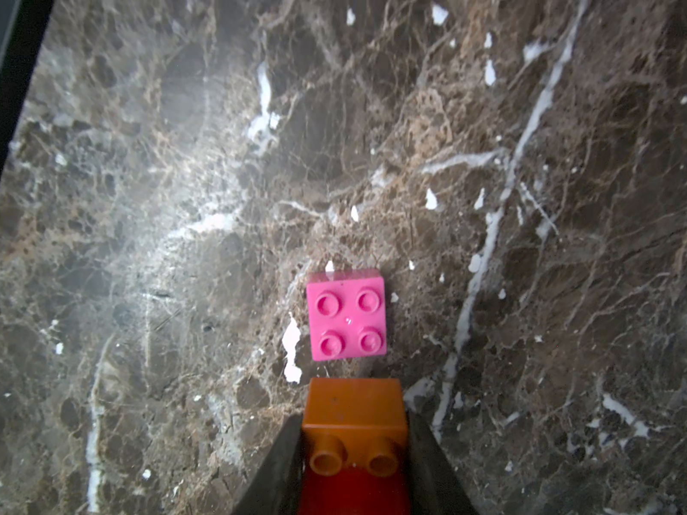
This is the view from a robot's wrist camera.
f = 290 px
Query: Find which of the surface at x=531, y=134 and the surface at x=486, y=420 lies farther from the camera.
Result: surface at x=486, y=420
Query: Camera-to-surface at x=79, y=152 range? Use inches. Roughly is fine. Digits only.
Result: 5
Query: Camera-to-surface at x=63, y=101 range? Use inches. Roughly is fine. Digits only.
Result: 5
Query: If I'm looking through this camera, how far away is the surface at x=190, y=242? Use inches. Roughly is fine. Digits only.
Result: 5
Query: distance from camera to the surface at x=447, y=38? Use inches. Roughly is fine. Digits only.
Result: 5
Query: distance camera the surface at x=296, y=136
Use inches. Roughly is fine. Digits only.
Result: 5
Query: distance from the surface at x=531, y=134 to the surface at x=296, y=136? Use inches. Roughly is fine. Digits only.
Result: 4
